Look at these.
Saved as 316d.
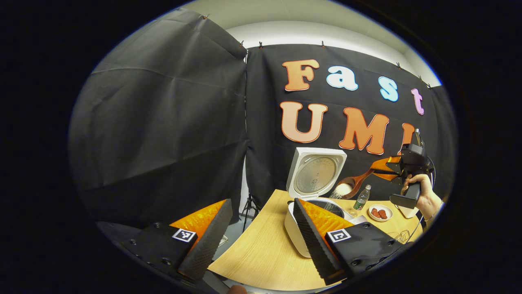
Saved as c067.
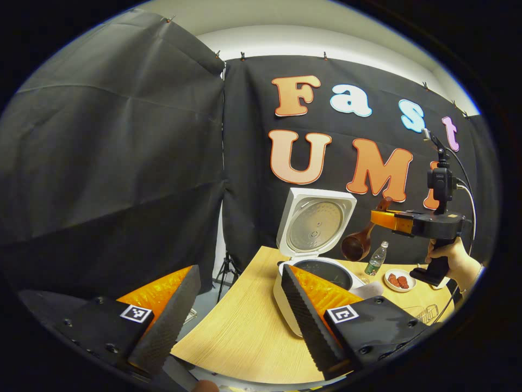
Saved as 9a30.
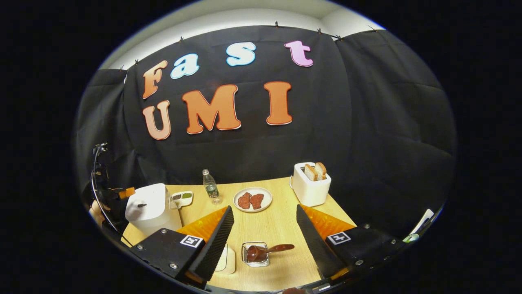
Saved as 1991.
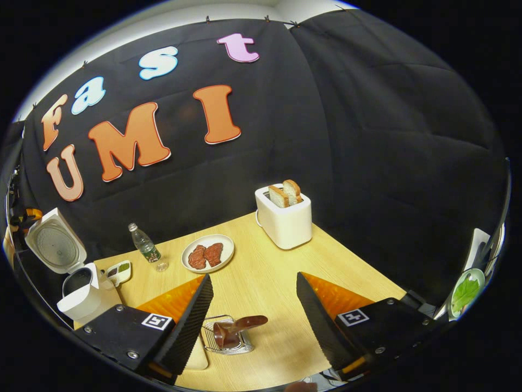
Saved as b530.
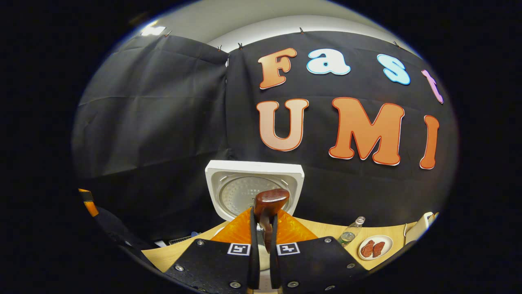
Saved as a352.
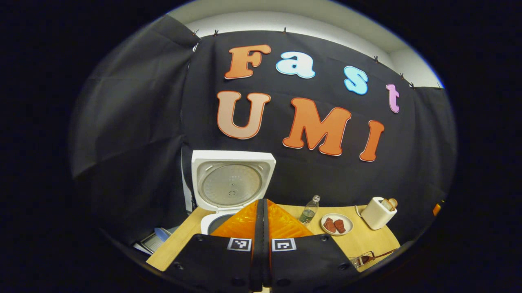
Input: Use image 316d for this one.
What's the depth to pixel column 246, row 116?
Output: Around 97.5 cm
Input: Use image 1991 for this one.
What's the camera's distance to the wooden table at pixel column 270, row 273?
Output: Around 44.0 cm
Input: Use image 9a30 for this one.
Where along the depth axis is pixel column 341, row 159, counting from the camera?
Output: Around 87.7 cm
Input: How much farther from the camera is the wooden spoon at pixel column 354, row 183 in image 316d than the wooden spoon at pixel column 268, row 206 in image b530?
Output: 20.0 cm
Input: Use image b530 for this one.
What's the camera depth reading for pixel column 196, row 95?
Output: Around 68.8 cm
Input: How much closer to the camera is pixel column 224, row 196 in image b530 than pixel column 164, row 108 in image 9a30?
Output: 36.0 cm
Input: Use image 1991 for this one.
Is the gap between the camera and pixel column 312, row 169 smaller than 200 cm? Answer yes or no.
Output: Yes
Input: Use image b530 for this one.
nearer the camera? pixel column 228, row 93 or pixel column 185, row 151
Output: Pixel column 185, row 151
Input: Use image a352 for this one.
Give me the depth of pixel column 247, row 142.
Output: Around 68.0 cm
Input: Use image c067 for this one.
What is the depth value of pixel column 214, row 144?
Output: Around 86.4 cm
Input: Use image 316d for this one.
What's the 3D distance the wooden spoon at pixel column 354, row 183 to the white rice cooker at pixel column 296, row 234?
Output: Around 27.7 cm
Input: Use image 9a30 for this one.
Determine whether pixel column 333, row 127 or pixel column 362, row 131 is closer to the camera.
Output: Pixel column 362, row 131
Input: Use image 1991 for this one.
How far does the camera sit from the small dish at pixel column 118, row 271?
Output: Around 50.1 cm
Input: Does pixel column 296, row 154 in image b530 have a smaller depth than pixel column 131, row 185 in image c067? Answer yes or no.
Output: No
